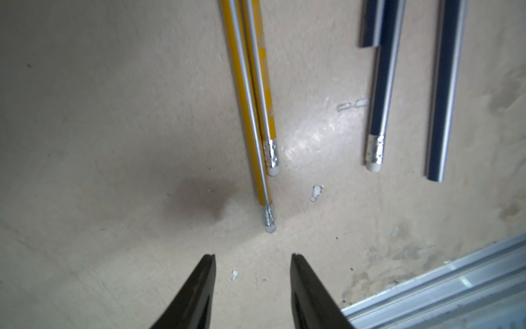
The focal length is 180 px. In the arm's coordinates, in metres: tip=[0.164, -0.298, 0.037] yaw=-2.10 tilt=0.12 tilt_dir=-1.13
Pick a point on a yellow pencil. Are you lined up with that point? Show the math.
Yellow pencil: at (234, 23)
Spot straight below the gripper: (254, 232)
Gap right in the image: about -0.007 m
Gap up in the image: about 0.104 m
Image right, in the arm's axes = (cos(yaw), sin(yaw)) = (cos(-2.10), sin(-2.10)) = (-0.505, -0.863)
Image up, in the arm's axes = (-sin(yaw), cos(yaw)) = (0.863, -0.505)
Move = gap right * image right + gap up * image up = -0.007 * (-0.505, -0.863) + 0.104 * (0.863, -0.505) = (0.093, -0.046) m
Target = tip + move = (0.164, -0.298) + (0.093, -0.046) = (0.257, -0.344) m
Length of the move = sqrt(0.093^2 + (-0.046)^2) = 0.104 m
Lined up (within 0.02 m)? 0.104 >= 0.02, so no
